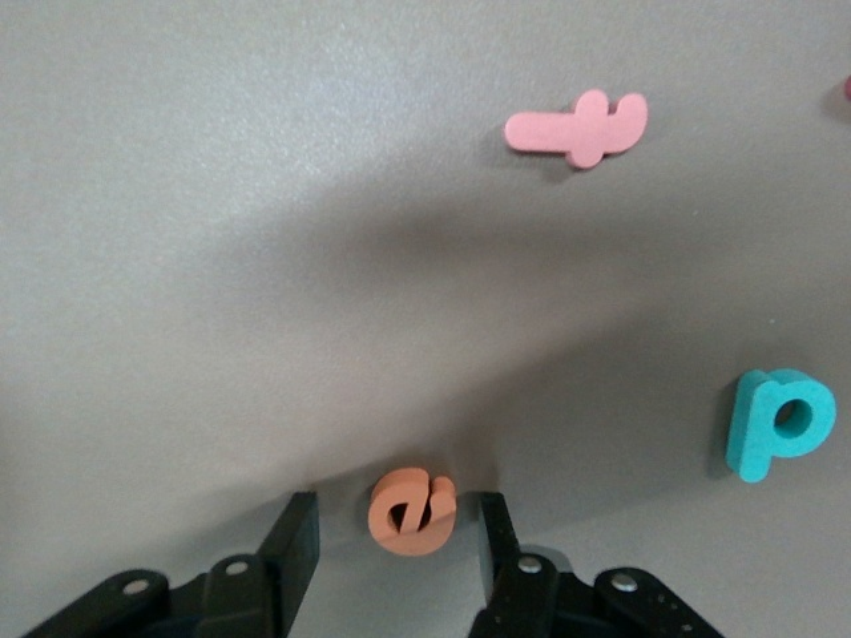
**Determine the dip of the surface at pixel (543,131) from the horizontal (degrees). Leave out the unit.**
4

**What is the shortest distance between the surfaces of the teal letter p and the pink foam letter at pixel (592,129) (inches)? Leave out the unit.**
3

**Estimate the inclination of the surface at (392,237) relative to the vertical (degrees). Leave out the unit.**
90

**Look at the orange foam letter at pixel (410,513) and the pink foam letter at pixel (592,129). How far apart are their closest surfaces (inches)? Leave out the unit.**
4

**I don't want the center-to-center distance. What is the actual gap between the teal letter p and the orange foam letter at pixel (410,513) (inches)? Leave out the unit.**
3

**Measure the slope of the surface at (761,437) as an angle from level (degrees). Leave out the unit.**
1

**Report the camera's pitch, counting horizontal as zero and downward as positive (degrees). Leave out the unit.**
76

